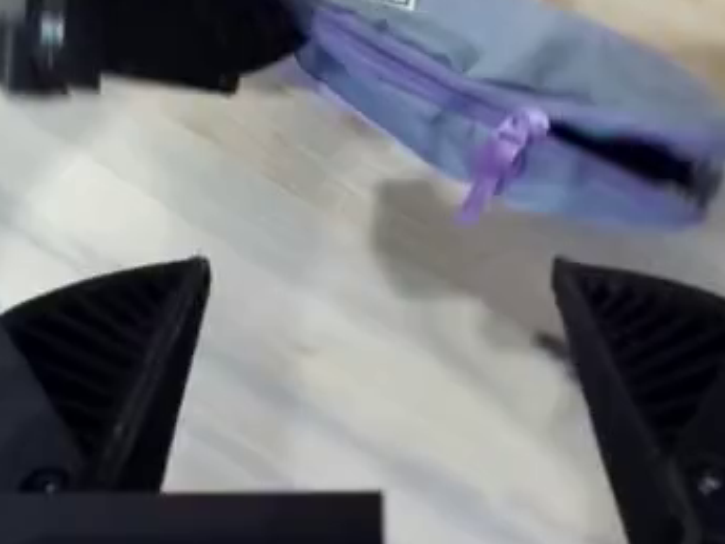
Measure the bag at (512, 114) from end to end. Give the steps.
Physical span ≈ 17.9 cm
Edges: (305, 32), (713, 193)
Span in the image = √((713 − 305)² + (193 − 32)²) = 439 px
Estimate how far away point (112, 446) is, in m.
0.121
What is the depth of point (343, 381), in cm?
42.7
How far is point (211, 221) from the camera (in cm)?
42.9
